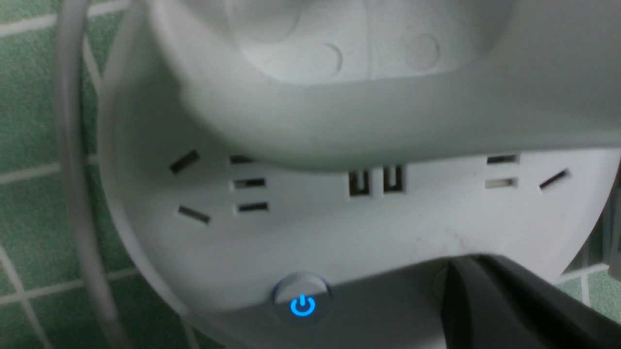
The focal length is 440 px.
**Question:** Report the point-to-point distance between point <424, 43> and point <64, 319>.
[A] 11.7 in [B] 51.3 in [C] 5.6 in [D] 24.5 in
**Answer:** C

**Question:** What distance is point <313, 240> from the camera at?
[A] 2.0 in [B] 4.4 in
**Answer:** B

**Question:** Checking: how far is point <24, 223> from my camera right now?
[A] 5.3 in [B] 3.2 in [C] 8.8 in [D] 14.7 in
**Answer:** A

